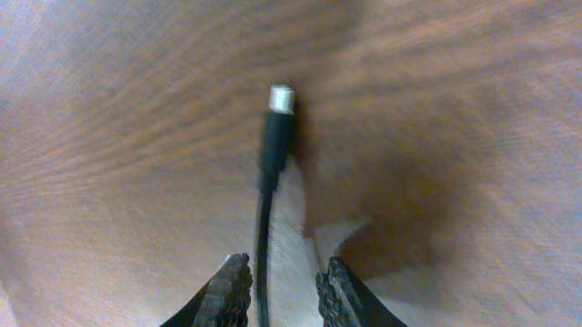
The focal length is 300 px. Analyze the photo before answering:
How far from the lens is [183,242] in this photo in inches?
6.03

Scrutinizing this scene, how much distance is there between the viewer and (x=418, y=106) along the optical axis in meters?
0.07

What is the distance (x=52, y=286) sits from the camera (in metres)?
0.35

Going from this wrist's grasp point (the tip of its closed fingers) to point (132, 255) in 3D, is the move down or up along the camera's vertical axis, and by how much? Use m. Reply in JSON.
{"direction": "down", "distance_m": 0.027}

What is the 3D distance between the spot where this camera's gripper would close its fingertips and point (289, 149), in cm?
3.9

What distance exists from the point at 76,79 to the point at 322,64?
0.564 ft

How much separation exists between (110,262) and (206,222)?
13.8 centimetres

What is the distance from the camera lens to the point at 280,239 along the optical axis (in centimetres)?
11.2

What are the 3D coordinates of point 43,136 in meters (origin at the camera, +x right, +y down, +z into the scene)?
(-0.204, -0.022, 0.244)

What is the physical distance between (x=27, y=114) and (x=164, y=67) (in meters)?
0.21

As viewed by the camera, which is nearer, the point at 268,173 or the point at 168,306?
the point at 268,173

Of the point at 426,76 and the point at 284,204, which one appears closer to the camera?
the point at 426,76

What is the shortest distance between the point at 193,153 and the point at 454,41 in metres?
0.10

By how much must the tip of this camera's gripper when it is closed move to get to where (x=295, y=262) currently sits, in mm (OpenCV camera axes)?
(3, 2, 15)

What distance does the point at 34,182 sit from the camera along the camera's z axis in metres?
0.29

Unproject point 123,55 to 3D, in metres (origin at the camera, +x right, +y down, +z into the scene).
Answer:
(-0.081, -0.053, 0.144)

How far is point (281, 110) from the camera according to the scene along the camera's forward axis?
88 mm

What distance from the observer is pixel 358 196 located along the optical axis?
3.48 inches

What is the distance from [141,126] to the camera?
15.0 centimetres

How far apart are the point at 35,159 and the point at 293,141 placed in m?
0.30

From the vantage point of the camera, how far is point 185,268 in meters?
0.16

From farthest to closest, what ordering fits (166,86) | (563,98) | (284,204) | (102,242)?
(102,242)
(166,86)
(284,204)
(563,98)

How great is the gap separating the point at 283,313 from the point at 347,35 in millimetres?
107

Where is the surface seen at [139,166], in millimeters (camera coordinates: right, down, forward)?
(-81, 2, 161)

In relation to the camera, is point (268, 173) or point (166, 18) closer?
point (268, 173)

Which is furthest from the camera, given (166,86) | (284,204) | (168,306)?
(168,306)

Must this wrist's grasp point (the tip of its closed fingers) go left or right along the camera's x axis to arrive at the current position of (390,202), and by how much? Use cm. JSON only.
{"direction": "right", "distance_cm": 2.9}
